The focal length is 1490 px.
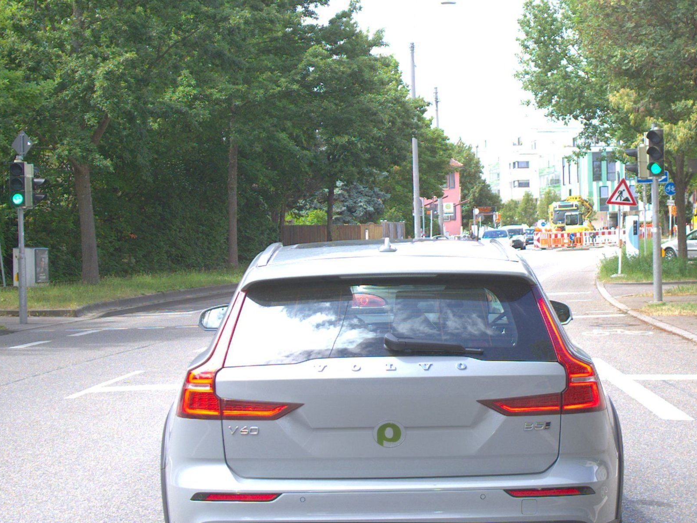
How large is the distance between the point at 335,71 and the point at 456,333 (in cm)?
4001

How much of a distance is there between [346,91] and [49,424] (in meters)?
37.5

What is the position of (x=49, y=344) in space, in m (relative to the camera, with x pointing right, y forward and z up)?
(-4.86, 24.23, -1.34)

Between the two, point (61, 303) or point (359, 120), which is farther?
point (359, 120)

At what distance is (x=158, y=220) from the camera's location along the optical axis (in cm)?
5332

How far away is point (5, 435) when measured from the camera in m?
12.4

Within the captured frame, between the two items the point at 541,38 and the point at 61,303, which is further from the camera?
the point at 541,38

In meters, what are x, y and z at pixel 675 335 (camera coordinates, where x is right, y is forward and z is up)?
(4.59, 20.96, -1.03)

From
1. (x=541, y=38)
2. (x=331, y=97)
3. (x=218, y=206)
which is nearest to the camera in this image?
(x=541, y=38)

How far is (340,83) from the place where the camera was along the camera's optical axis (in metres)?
47.3

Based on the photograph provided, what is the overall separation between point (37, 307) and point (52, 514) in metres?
22.3

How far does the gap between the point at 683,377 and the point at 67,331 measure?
14.9 m

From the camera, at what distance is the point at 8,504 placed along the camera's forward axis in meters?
8.86

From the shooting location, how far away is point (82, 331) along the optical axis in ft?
91.3

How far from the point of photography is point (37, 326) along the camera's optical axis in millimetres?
29325

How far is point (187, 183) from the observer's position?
5338 cm

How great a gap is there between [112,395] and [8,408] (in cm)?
120

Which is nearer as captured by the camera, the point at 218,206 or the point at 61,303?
the point at 61,303

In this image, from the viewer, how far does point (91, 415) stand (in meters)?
13.5

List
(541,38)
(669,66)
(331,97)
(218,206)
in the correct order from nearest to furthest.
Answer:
(669,66) → (541,38) → (331,97) → (218,206)

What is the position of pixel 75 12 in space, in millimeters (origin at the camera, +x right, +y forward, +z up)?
(-7631, 41614, 6896)

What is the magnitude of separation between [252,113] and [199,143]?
2.01 metres

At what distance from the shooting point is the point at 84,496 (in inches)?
355
